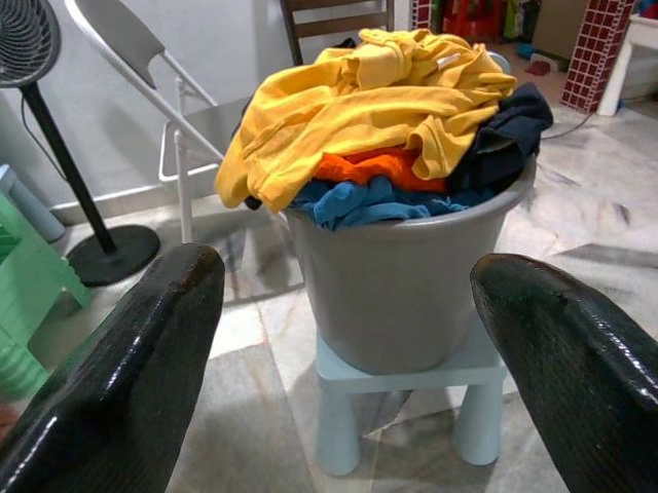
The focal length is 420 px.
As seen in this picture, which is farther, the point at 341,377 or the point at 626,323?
the point at 341,377

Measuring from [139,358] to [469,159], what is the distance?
1.465 ft

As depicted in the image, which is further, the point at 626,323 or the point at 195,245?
the point at 195,245

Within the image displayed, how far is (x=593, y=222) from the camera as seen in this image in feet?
4.294

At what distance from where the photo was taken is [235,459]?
828mm

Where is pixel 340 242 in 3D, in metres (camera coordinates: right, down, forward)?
(0.008, -0.003, 0.428)

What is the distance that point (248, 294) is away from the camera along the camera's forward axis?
1175mm

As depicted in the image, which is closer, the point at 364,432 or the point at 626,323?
the point at 626,323

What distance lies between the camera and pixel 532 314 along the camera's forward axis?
0.079m

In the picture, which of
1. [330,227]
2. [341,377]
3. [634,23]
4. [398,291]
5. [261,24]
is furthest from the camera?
[634,23]

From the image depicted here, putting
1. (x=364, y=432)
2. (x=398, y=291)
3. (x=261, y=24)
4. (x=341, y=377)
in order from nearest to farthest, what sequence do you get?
(x=398, y=291)
(x=341, y=377)
(x=364, y=432)
(x=261, y=24)

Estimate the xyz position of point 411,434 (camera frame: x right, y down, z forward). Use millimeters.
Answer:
(158, 383, 843)

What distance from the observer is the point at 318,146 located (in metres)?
0.397

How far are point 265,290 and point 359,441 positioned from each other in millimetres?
497

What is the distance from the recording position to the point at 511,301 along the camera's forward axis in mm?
86

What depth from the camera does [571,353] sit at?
69 millimetres

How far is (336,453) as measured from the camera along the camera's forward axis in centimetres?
75.9

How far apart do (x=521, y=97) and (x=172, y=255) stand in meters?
0.476

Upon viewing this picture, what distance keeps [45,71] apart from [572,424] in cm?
121.3

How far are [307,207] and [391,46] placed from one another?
218mm

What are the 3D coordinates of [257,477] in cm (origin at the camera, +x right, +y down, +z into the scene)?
(-14.5, 44.6, 80.2)

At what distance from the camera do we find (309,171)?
378mm

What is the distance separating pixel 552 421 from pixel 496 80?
48.8cm
